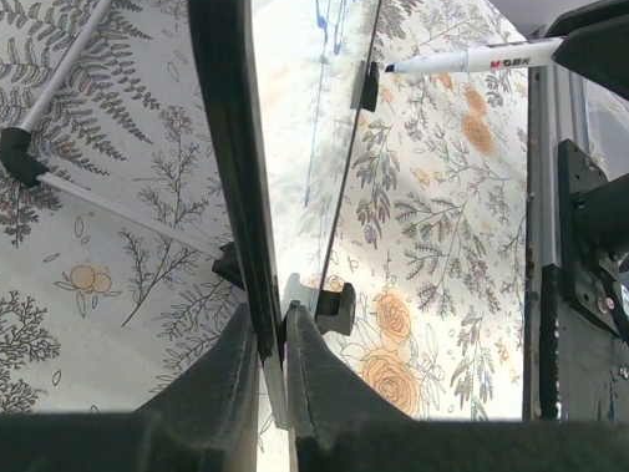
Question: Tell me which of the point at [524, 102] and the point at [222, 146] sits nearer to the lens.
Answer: The nearer one is the point at [222, 146].

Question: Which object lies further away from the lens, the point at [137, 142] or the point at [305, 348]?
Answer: The point at [137, 142] is the more distant one.

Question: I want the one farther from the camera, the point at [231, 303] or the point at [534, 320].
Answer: It's the point at [534, 320].

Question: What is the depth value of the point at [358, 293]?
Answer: Close to 30.3 cm.

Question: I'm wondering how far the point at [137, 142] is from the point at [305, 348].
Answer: My estimate is 18.3 cm.

